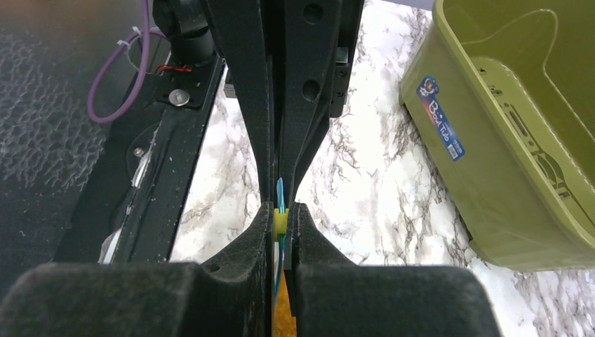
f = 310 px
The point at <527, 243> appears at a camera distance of 32.2 cm.
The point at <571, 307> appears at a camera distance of 40.7 cm.
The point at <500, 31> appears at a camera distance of 49.8 cm.
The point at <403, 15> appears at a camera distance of 60.8 cm.
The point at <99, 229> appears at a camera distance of 36.5 cm.
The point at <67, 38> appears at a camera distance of 47.2 cm.
